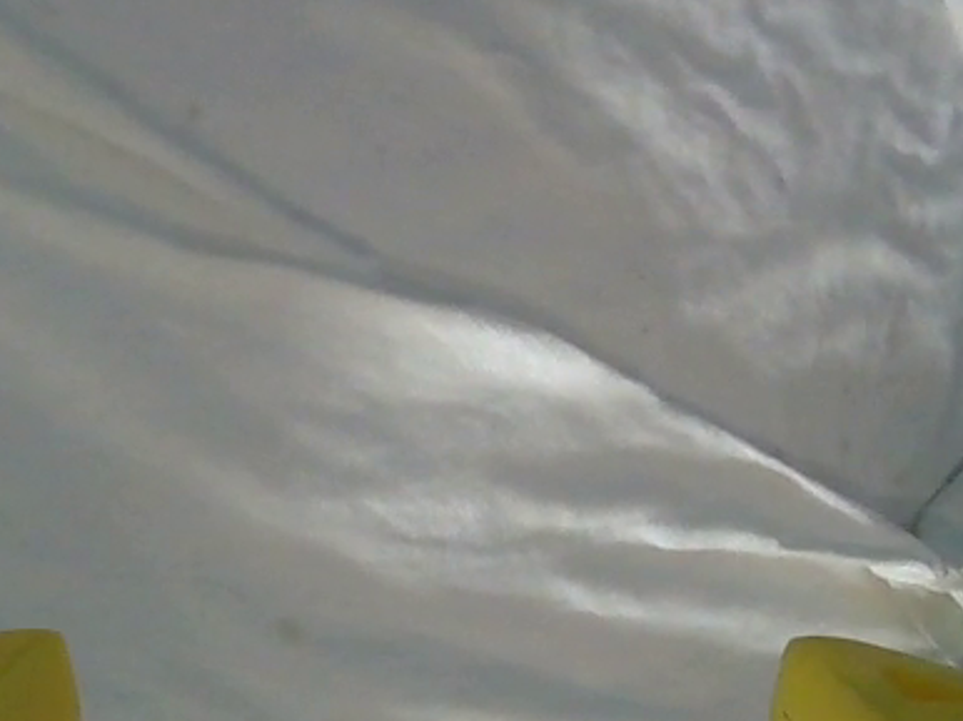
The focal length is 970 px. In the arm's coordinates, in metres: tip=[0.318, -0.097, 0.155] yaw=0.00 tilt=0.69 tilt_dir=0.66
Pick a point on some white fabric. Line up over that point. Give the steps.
White fabric: pixel (495, 243)
Going straight down, the gripper lands at: (70, 440)
Offset right in the image: about 0.114 m
Offset up in the image: about 0.045 m
Image right, in the arm's axes = (cos(yaw), sin(yaw)) = (cos(0.00), sin(0.00)) = (1.000, 0.000)
Image up, in the arm's axes = (-sin(yaw), cos(yaw)) = (0.000, 1.000)
Move = offset right * image right + offset up * image up = 0.114 * (1.000, 0.000) + 0.045 * (0.000, 1.000) = (0.114, 0.045) m
Goal = tip + move = (0.318, -0.097) + (0.114, 0.045) = (0.432, -0.052) m
Distance to move = sqrt(0.114^2 + 0.045^2) = 0.123 m
Lined up to begin with (within 0.02 m)? 0.123 >= 0.02, so no
